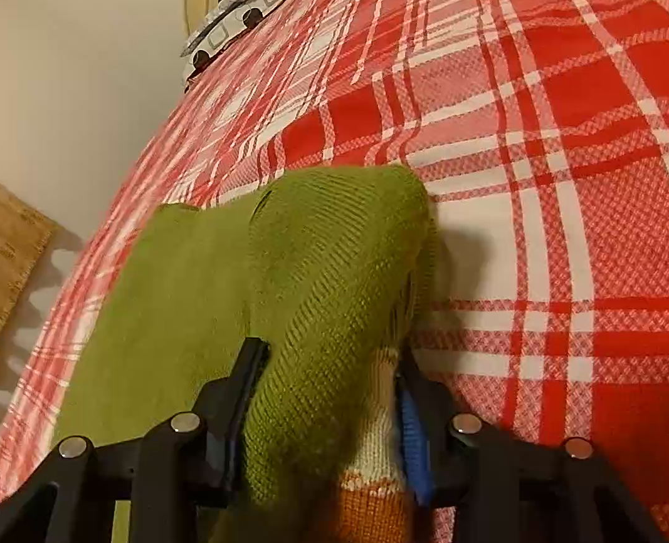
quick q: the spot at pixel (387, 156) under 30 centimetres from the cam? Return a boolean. true
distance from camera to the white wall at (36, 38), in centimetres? roughly 134.8 centimetres
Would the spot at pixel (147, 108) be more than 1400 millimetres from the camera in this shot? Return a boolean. true
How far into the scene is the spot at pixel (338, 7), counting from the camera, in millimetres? roughly 437 millimetres
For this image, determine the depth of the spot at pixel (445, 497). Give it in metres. roughly 0.065 metres
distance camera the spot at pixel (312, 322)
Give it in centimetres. roughly 9.5 centimetres
